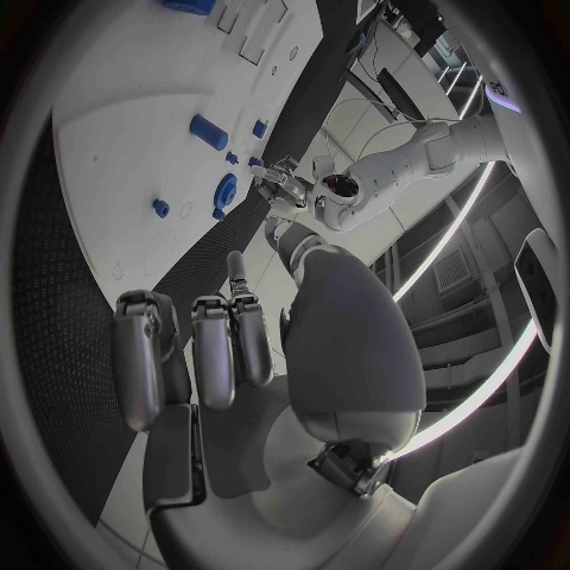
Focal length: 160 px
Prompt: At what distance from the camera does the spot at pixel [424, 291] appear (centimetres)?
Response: 224.3 centimetres

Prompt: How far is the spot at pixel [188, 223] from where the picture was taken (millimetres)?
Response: 234 millimetres

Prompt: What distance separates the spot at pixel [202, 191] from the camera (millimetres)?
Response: 223 millimetres

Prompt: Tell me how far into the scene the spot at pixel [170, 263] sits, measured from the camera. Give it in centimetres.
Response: 23.4 centimetres

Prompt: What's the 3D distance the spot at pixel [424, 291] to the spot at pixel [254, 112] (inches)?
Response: 134.2 inches

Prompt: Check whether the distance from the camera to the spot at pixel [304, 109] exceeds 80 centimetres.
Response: no

